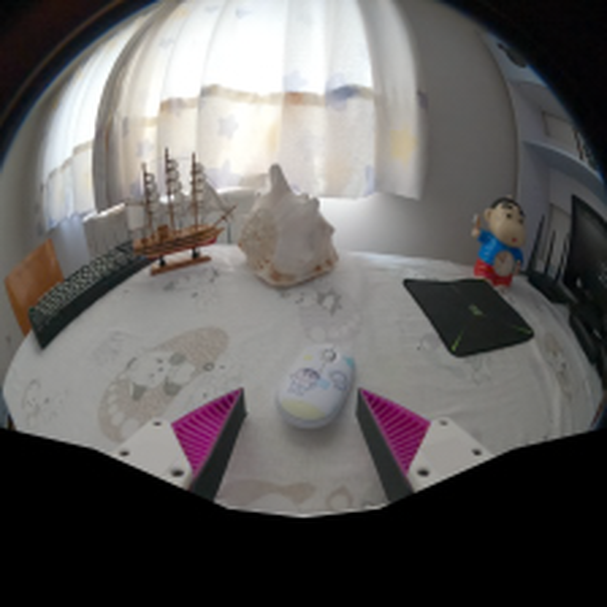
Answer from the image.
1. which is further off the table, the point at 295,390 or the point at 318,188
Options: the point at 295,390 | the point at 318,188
the point at 318,188
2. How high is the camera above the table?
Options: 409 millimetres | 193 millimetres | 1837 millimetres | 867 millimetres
193 millimetres
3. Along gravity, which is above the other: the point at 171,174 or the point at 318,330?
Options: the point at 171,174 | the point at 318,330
the point at 171,174
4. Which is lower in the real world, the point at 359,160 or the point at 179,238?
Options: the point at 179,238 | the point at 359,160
the point at 179,238
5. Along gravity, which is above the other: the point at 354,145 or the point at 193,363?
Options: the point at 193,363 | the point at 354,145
the point at 354,145
